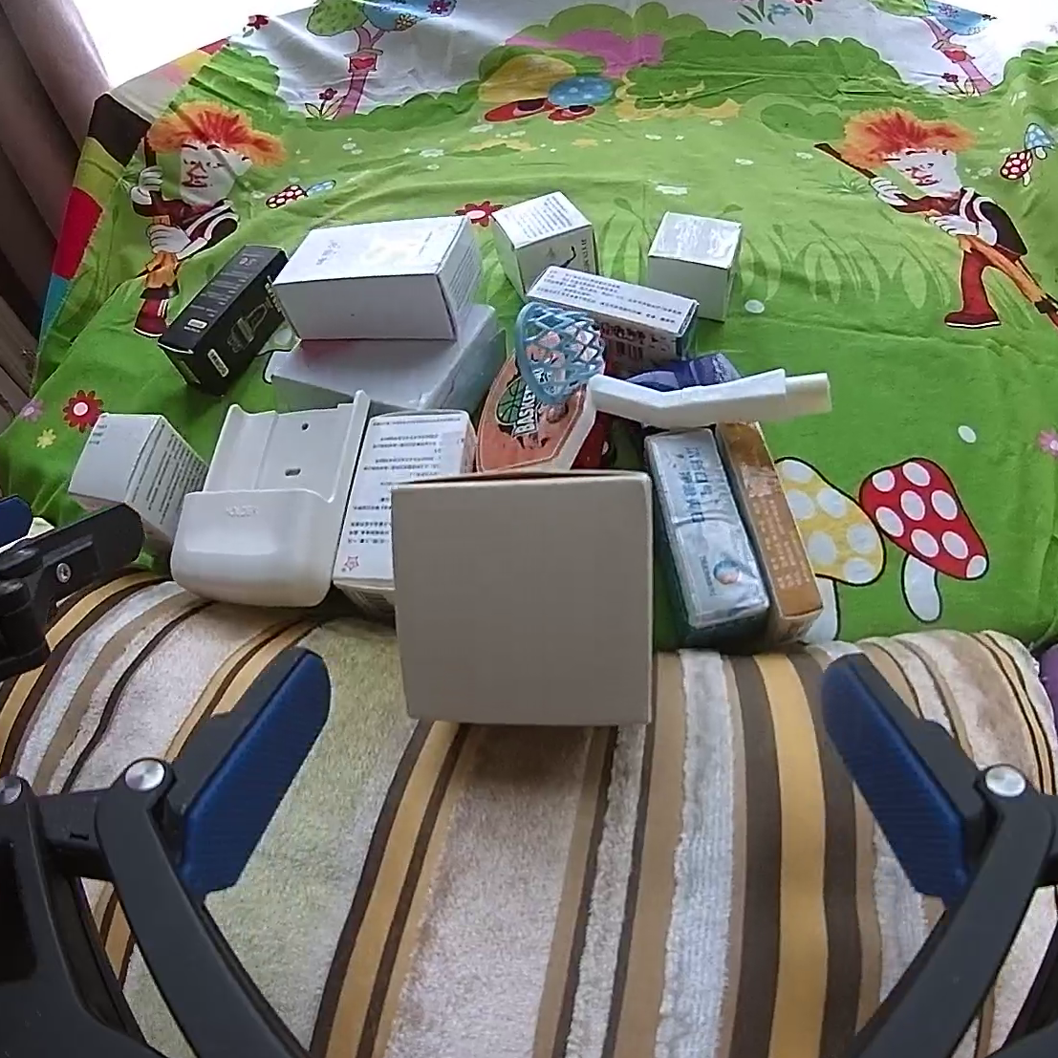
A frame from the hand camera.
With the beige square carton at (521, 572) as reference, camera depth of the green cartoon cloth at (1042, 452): farther.
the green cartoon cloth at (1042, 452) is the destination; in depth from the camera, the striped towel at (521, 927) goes farther
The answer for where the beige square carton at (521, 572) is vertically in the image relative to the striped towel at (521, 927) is up.
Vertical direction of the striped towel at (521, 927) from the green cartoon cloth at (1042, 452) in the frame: down
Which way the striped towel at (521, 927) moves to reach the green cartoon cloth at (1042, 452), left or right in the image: right.
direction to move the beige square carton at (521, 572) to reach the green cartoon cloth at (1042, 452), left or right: right
